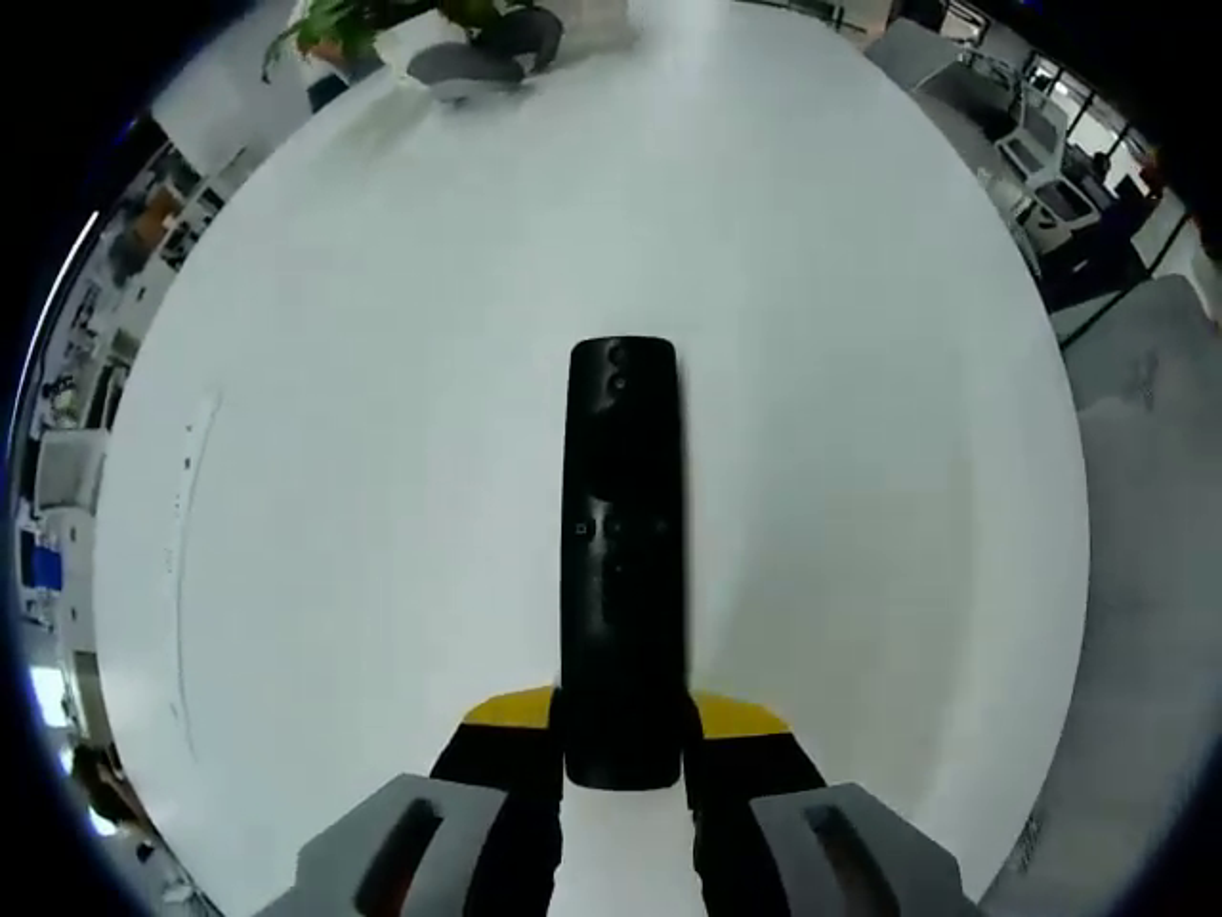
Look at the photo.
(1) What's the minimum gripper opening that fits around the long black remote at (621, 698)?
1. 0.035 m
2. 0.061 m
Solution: 1
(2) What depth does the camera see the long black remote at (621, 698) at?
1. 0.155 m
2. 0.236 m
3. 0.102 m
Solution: 3
